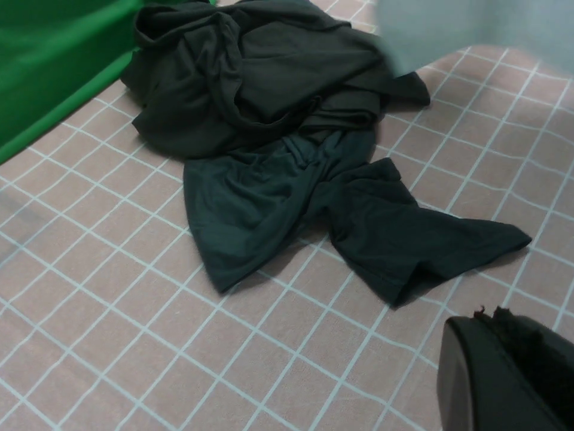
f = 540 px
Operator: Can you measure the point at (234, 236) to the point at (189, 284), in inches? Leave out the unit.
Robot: 2.4
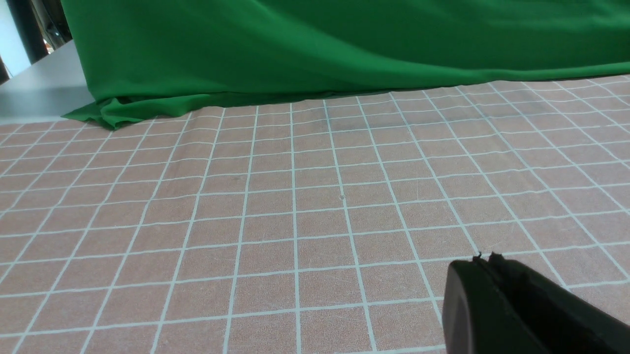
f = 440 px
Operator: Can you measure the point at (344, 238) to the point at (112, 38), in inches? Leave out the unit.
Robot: 17.3
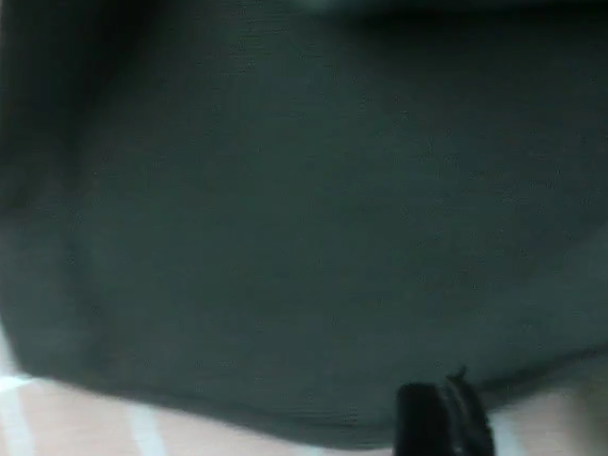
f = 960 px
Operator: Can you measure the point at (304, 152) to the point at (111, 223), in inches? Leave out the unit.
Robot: 1.9
